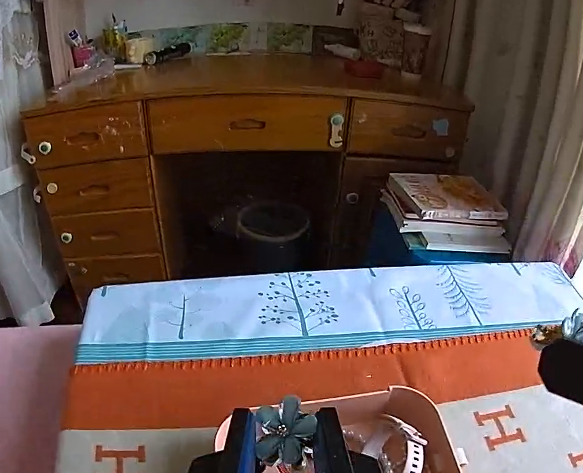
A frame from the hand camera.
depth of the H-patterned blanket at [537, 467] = 29.0 centimetres
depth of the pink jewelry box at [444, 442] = 27.3 centimetres
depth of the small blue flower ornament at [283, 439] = 11.4 centimetres
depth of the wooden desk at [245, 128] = 100.8 centimetres
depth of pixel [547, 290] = 50.2 centimetres
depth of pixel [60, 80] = 109.1 centimetres
